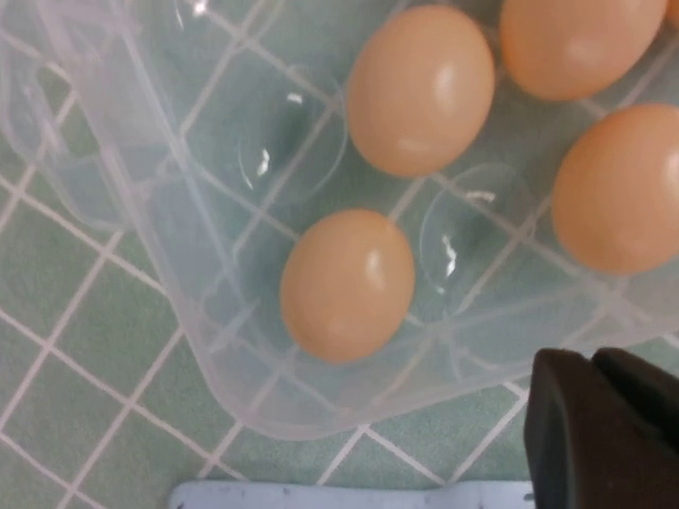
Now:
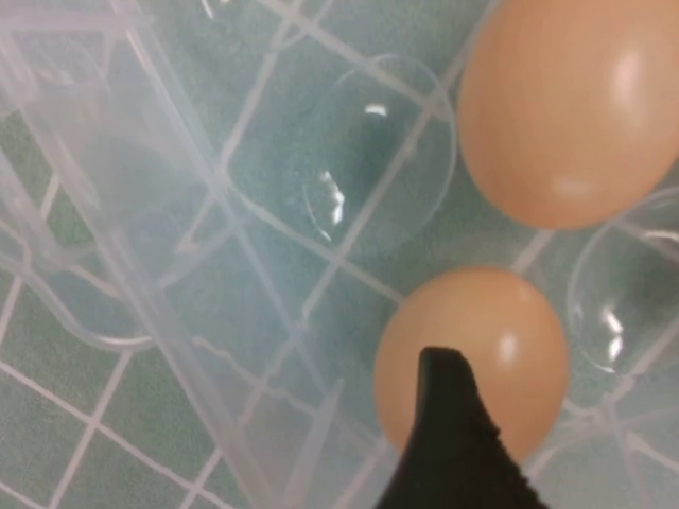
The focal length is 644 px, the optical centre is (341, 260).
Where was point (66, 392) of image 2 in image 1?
[28, 322]
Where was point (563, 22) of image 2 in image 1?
[408, 46]
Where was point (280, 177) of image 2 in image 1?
[223, 148]
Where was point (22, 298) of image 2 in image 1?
[1, 240]
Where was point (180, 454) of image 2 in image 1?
[122, 374]
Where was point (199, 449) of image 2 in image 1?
[139, 369]
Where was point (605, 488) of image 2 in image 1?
[445, 389]
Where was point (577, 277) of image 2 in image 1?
[426, 228]
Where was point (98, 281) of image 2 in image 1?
[68, 226]
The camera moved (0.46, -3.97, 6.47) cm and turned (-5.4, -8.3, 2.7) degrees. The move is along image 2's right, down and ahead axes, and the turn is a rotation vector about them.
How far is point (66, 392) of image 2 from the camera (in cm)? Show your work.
Match in image 1: (28, 322)
Lens distortion: small
With the camera's turn undone = (28, 322) rotated by (5.4, 8.3, -2.7) degrees = (139, 271)
Shift in y = 271 - 392 = -121 px
Pixels from centre = 271 - 260 = 11 px
Depth = (focal length × move down - pixels from centre × move ahead) / shift = (644 × (-3.97) - 11 × 6.47) / (-121) = (-2556.68 - 71.17) / (-121) = -2627.85 / (-121) = 21.7 cm
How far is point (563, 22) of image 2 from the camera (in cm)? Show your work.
Match in image 1: (408, 46)
Lens distortion: small
With the camera's turn undone = (408, 46) rotated by (5.4, 8.3, -2.7) degrees = (496, -36)
Shift in x = 496 - 563 = -67 px
Pixels from centre = 496 - 341 = 155 px
Depth = (focal length × move right - pixels from centre × move ahead) / shift = (644 × 0.46 - 155 × 6.47) / (-67) = (296.24 - 1002.85) / (-67) = -706.61 / (-67) = 10.5 cm
